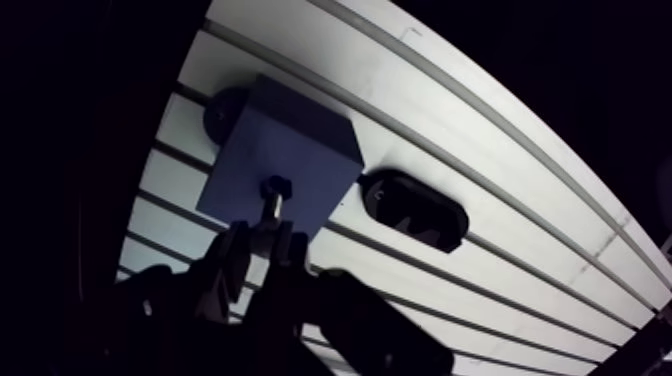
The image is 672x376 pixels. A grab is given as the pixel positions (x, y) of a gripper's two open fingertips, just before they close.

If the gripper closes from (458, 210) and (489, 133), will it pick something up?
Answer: No

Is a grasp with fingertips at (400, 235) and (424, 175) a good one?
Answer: Yes

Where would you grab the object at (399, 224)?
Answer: [[397, 238], [444, 181]]

